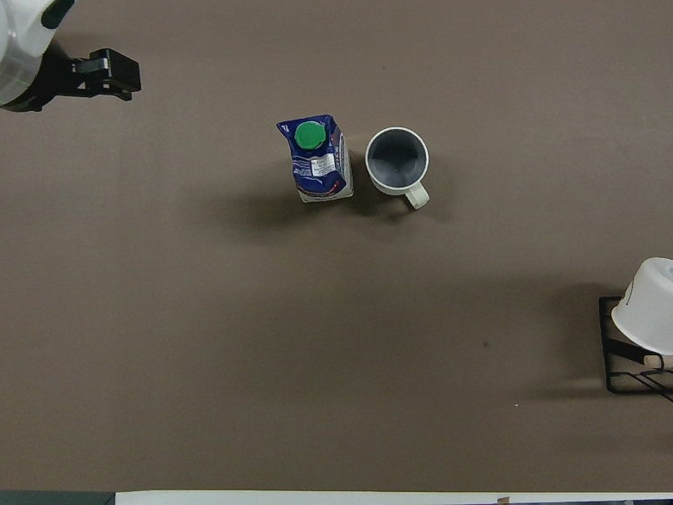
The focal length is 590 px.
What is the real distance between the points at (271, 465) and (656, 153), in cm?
70.4
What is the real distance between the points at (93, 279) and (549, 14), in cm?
77.1
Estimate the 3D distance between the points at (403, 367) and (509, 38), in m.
0.508
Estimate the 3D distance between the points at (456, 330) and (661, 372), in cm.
29.1
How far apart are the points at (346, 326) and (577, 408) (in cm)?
34.1
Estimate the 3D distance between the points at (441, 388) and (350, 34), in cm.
53.2
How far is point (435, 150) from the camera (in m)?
0.862
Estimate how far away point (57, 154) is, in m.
0.856
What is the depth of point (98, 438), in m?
0.810
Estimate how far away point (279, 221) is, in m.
0.854
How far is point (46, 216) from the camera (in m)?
0.848
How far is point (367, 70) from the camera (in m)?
0.878
